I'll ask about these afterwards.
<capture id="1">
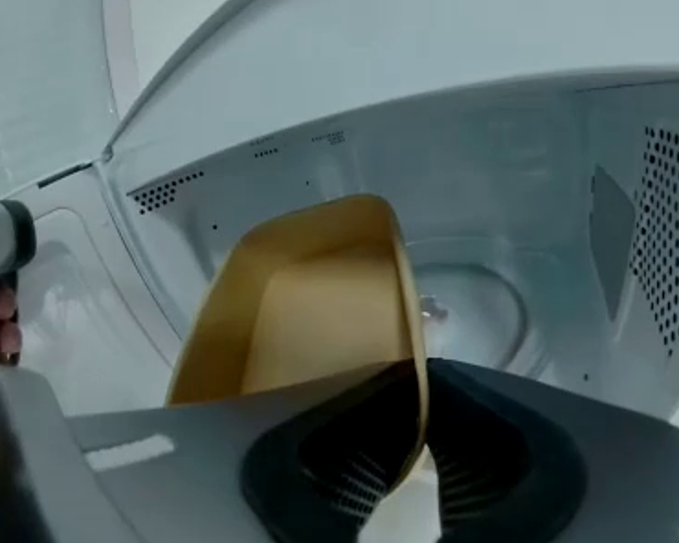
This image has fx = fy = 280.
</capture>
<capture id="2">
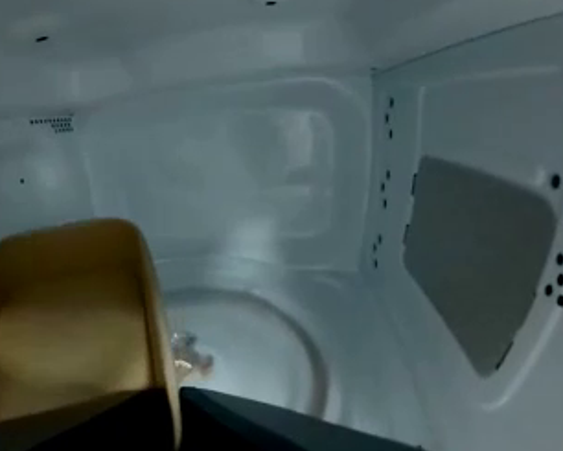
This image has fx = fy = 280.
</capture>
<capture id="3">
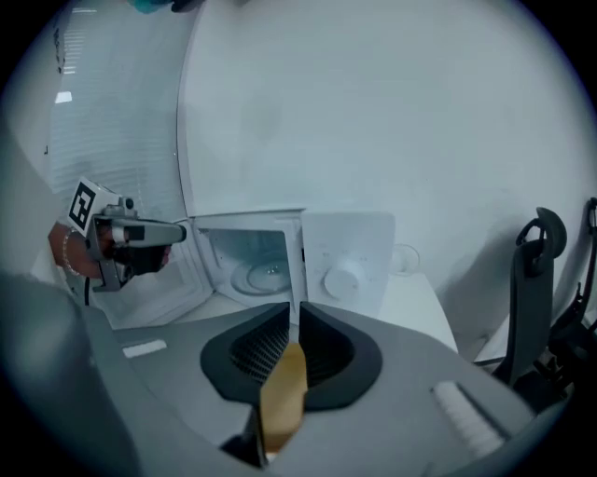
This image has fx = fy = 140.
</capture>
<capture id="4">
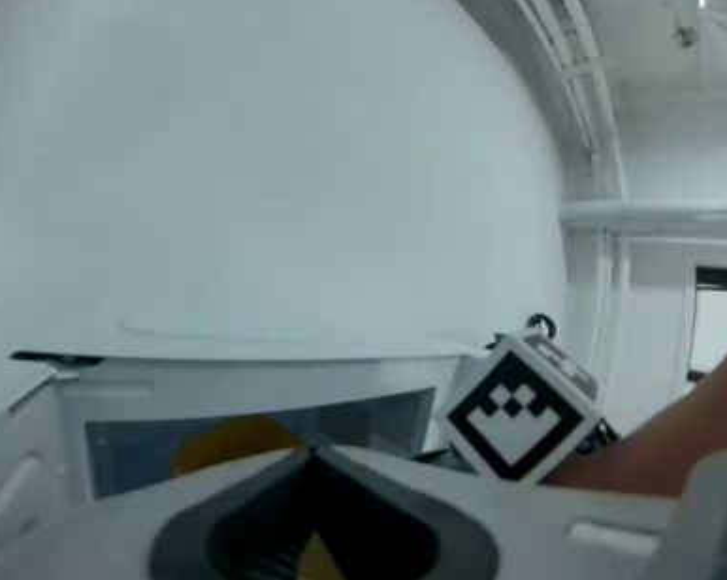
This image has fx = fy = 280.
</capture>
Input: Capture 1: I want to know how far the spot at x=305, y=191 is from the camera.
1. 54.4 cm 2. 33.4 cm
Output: 2
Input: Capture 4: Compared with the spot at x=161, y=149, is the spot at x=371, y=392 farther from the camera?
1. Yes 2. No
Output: 2
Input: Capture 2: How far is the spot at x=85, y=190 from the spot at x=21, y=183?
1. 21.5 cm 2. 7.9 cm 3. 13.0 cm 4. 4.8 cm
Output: 2
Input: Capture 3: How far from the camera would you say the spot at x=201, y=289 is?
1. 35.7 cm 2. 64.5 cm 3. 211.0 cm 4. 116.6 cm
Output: 1
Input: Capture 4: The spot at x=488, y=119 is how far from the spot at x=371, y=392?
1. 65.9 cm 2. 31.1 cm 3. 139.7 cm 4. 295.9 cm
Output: 3
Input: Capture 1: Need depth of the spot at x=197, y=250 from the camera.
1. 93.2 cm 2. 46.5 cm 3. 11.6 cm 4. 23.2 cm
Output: 4
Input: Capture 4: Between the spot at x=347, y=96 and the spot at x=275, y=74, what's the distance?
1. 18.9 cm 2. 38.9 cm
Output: 1
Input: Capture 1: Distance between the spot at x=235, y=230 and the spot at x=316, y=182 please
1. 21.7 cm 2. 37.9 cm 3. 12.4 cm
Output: 3
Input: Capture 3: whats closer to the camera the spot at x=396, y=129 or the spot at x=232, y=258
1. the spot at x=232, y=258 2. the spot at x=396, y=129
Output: 2
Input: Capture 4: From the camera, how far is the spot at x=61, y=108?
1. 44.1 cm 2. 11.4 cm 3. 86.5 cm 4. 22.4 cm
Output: 4
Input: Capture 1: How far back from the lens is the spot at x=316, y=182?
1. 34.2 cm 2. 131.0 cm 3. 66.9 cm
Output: 1
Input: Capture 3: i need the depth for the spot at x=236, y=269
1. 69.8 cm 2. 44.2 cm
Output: 2
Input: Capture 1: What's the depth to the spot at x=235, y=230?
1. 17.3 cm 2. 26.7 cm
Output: 2
